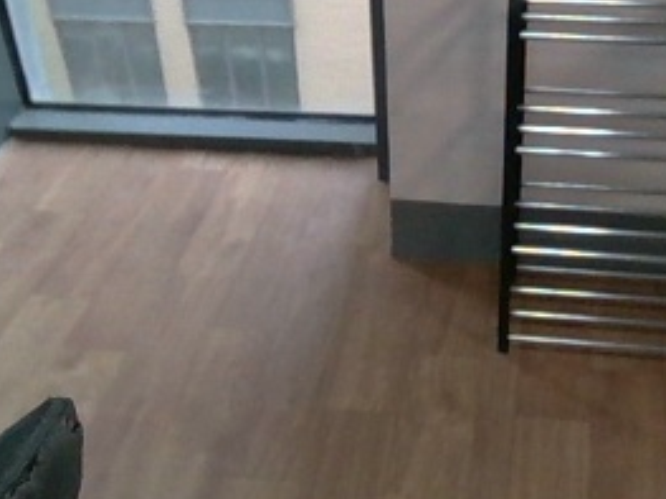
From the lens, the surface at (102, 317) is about 1.42 metres away.
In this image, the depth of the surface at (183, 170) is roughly 1.74 metres.
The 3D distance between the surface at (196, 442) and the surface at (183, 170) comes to 0.64 metres.
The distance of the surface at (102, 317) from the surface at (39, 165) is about 0.47 metres.
